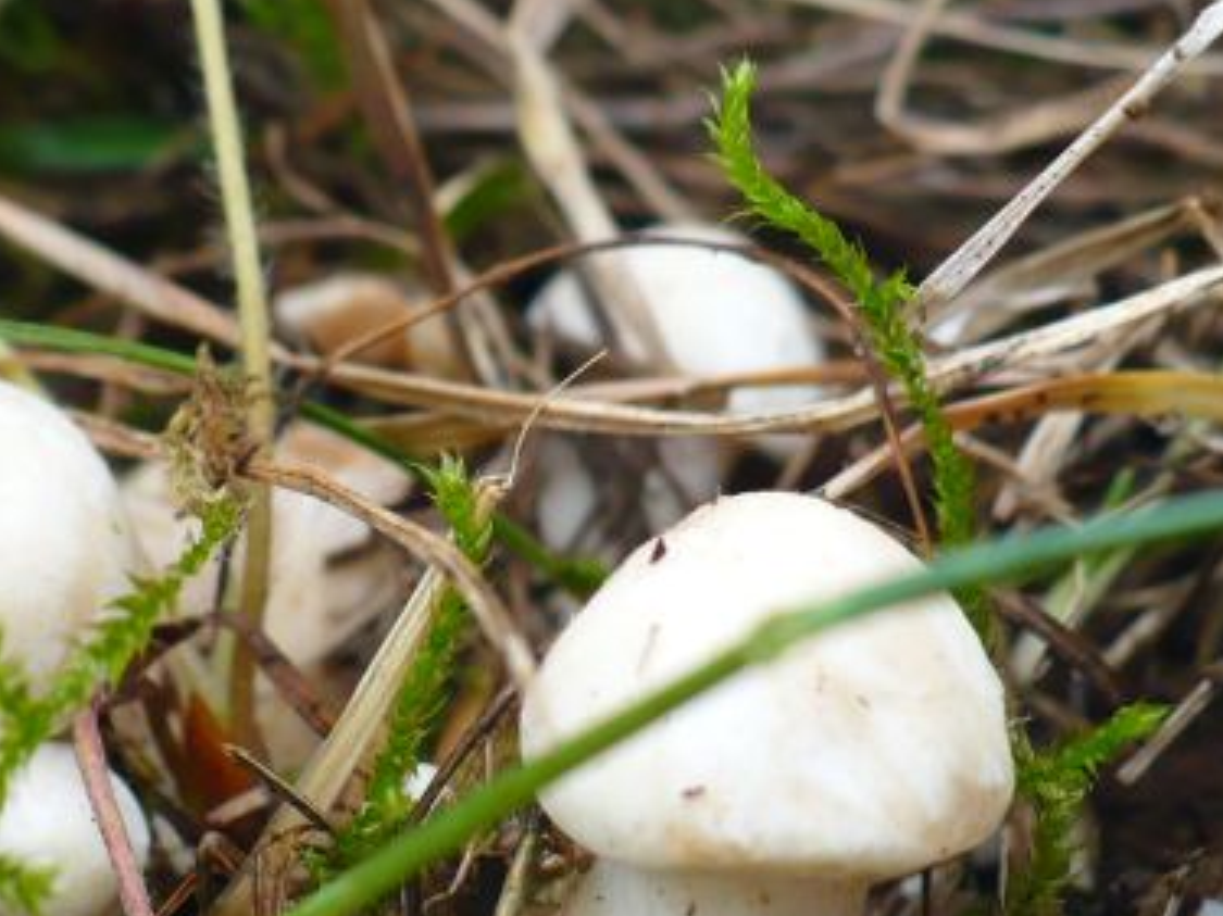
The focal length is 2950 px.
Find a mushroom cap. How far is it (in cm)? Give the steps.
Location: (784, 722)
Edges: (543, 669), (1006, 748)
Size in pixels = √((1006 − 543)² + (748 − 669)²) = 470 px
Physical size ≈ 2.8 cm
Depth = focal length × physical size ÷ size in pixels = 2950 × 2.8 ÷ 470 = 17.6 cm
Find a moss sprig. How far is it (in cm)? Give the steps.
Location: (865, 298)
Edges: (728, 70), (976, 617)
Size in pixels = √((976 − 728)² + (617 − 70)²) = 601 px
Physical size ≈ 4.1 cm
Depth = focal length × physical size ÷ size in pixels = 2950 × 4.1 ÷ 601 = 20.1 cm
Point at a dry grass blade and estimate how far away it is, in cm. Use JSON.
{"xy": [317, 780], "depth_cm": 20.4}
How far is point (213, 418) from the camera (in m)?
0.204
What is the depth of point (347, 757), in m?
0.203
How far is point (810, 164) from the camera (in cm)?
29.5
